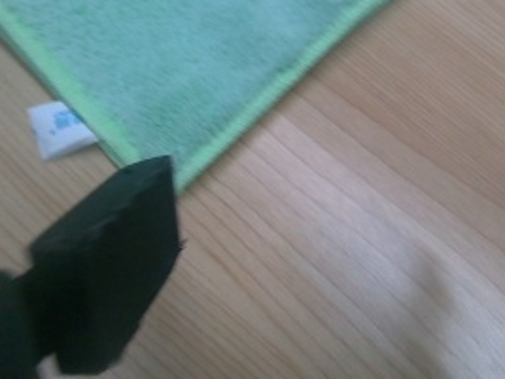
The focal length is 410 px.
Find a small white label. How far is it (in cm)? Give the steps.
Pixel: (63, 135)
Edge pixels: (54, 103), (70, 152)
Span in the image = sqrt((70 - 54)**2 + (152 - 103)**2) = 52 px
Real span ~ 1.9 cm
Distance = focal length * real span / span in the image = 410 * 1.9 / 52 = 15.0 cm
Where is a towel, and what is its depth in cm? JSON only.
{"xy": [169, 21], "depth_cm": 17.0}
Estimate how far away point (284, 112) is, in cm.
15.9
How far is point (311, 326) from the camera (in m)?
0.13
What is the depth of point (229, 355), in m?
0.12
